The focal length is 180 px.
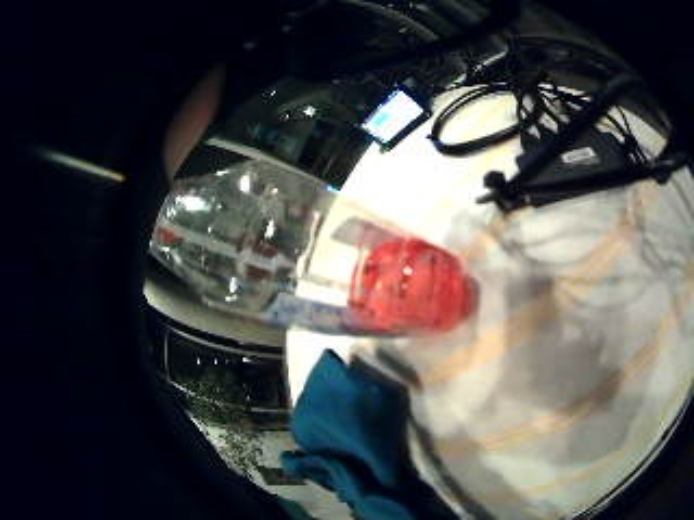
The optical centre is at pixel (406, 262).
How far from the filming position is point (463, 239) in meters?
0.156
